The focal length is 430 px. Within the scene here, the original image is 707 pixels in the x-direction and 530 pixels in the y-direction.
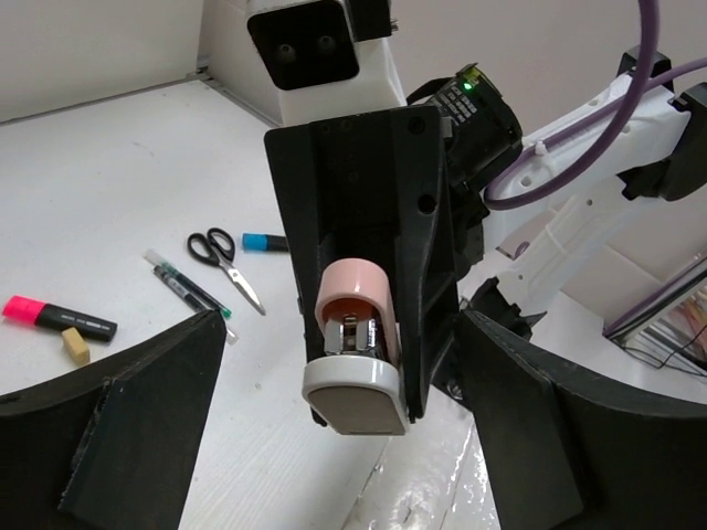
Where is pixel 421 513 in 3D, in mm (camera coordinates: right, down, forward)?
(71, 265, 469)

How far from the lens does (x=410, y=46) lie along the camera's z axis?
2.460 ft

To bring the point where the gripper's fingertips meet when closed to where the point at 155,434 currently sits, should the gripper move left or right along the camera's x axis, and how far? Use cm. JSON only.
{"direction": "left", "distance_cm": 4.0}

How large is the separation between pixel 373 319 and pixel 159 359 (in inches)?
2.31

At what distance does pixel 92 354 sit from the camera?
452mm

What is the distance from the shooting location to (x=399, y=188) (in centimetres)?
17.2

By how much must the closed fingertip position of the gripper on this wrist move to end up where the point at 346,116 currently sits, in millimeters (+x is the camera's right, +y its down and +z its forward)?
(1, -83, 37)

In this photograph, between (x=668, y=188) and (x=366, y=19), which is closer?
(x=366, y=19)

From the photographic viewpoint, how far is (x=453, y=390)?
0.594 meters

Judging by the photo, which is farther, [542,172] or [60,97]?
[60,97]

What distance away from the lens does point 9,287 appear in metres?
0.466

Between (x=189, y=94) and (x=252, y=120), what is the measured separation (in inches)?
5.17

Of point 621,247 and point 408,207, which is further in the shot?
point 621,247

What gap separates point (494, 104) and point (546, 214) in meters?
0.602

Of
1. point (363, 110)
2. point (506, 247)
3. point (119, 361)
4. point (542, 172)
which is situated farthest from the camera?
point (506, 247)

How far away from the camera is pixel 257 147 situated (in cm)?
81.7

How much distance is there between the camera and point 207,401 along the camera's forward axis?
0.134 metres

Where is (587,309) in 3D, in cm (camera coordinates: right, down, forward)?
(45.3, 7.5, 84.4)

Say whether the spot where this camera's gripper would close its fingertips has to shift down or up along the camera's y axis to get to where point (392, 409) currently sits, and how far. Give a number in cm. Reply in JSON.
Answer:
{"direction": "down", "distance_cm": 2.3}

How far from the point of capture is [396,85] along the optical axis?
0.643 ft

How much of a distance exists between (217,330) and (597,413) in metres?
0.114

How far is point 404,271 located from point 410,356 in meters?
0.032

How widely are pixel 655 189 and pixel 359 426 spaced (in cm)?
38.4

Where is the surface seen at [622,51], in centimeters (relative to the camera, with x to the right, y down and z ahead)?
(38.4, -31.8, 61.8)

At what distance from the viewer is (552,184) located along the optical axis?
0.304 meters

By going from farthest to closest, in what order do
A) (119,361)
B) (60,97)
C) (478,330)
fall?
(60,97) → (478,330) → (119,361)

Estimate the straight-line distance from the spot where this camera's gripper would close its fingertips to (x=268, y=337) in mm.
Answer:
417
